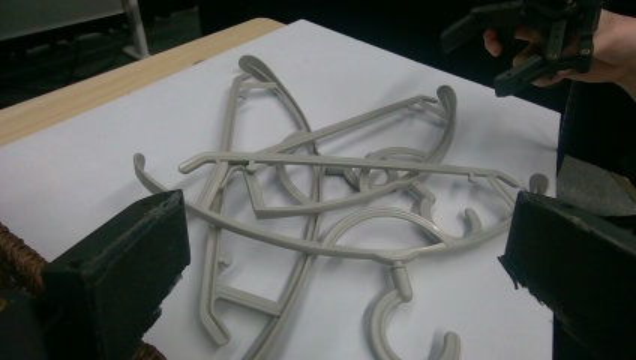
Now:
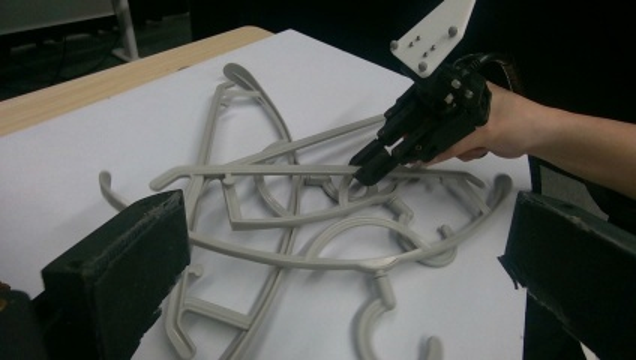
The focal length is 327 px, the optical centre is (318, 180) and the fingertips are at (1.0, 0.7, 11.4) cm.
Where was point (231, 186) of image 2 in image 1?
[253, 174]
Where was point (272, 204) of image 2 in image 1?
[293, 192]
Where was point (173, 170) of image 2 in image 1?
[199, 155]
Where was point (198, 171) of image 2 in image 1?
[223, 157]
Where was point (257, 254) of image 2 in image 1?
[283, 239]
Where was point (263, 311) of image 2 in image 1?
[292, 298]
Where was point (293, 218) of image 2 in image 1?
[314, 205]
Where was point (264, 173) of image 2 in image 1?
[285, 161]
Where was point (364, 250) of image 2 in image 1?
[383, 240]
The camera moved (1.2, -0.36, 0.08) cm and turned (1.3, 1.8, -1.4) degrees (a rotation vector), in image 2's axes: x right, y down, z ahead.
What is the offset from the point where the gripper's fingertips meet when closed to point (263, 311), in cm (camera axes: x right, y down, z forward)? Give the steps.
Same point in image 1: (292, 298)
Lens distortion: small, but the parallax is too slight for a reliable depth
Depth by eye ≈ 24.1 cm
Right of the camera = (x - centre x) · depth / focal length = (263 - 318) · 24.1 / 327 = -4.1 cm
Down from the camera = (y - centre y) · depth / focal length = (311 - 180) · 24.1 / 327 = 9.7 cm
Offset = (right, down, depth) - fingertips = (-4.1, 9.7, 24.1) - (1.0, 0.7, 11.4) = (-5.1, 9.0, 12.7) cm
Between the fingers? no
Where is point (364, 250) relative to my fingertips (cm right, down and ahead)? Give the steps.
Same point in image 1: (383, 240)
Lens distortion: small
With the camera's turn undone = (383, 240) rotated by (-1.3, -1.8, 1.4) degrees = (371, 249)
Shift in x = 371 - 364 = 7 px, too small to triangulate
Depth by eye ≈ 30.4 cm
Right of the camera = (x - centre x) · depth / focal length = (364 - 318) · 30.4 / 327 = 4.3 cm
Down from the camera = (y - centre y) · depth / focal length = (250 - 180) · 30.4 / 327 = 6.5 cm
Offset = (right, down, depth) - fingertips = (4.3, 6.5, 30.4) - (1.0, 0.7, 11.4) = (3.3, 5.8, 19.0) cm
Between the fingers? no
